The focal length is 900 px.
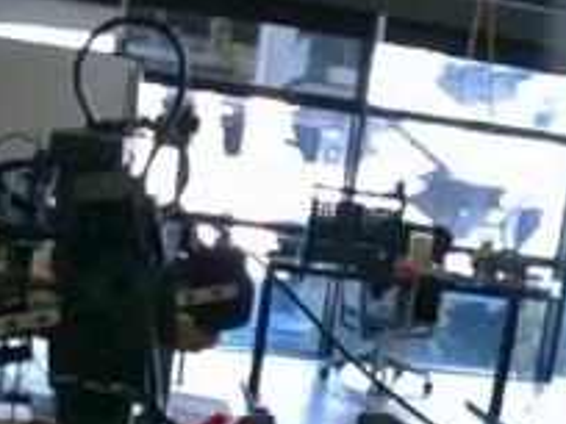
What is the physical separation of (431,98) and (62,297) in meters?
4.241

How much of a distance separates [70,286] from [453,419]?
384.1 cm

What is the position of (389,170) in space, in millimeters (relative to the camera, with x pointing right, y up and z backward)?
(537, 201, -4674)

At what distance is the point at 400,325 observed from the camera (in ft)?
14.773

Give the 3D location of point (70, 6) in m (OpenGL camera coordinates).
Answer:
(-1.021, 0.972, -4.409)

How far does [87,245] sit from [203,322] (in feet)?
0.327

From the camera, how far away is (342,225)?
429.1 cm

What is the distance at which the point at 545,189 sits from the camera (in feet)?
15.651

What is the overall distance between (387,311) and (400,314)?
0.234 feet

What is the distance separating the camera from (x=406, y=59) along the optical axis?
466.2 centimetres

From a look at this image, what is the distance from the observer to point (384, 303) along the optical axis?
14.730 feet

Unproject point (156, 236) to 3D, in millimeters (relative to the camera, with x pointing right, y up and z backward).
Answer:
(-89, -18, -633)

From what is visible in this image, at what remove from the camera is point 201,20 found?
4.515m

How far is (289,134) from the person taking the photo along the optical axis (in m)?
4.584

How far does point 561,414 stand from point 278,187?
1835mm

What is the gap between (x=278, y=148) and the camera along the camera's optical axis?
4569 mm

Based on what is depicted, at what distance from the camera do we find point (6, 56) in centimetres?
298.7

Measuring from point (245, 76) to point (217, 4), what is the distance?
36.8 cm
